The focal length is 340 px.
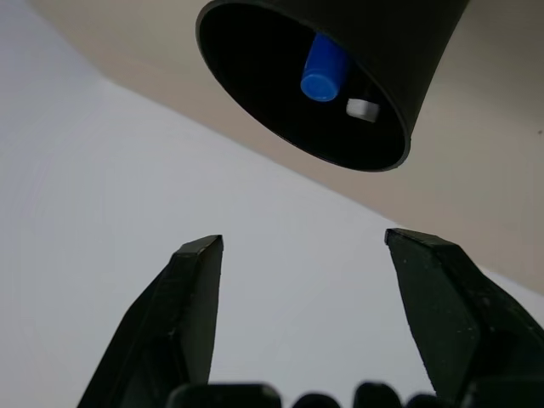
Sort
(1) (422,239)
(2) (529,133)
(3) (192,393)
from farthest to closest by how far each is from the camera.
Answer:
1. (2) (529,133)
2. (1) (422,239)
3. (3) (192,393)

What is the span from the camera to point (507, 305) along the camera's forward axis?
0.065 m

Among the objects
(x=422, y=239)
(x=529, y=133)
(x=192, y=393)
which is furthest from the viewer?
(x=529, y=133)

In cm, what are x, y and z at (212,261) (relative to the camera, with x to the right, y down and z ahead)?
(-1.6, 1.4, 8.6)

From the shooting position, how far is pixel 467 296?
66 millimetres

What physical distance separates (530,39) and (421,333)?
0.199 m

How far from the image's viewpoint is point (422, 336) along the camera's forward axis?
3.26 inches

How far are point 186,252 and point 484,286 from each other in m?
0.065

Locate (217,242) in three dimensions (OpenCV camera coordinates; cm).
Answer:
(-1.6, 1.1, 9.8)

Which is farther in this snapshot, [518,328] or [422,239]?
[422,239]

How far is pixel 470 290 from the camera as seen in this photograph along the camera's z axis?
0.067 m

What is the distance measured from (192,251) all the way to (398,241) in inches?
2.34

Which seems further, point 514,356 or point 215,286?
point 215,286

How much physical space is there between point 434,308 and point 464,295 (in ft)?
0.036

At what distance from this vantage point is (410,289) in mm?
90

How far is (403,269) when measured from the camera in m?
0.096

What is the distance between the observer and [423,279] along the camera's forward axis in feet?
0.268

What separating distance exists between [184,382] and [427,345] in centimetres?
5.7

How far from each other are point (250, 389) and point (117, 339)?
0.094 ft

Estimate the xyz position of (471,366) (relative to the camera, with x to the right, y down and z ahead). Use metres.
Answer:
(0.040, 0.032, 0.066)

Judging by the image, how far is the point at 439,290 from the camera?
0.074 m

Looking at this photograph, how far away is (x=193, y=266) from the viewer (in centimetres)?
7.4

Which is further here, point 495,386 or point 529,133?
point 529,133
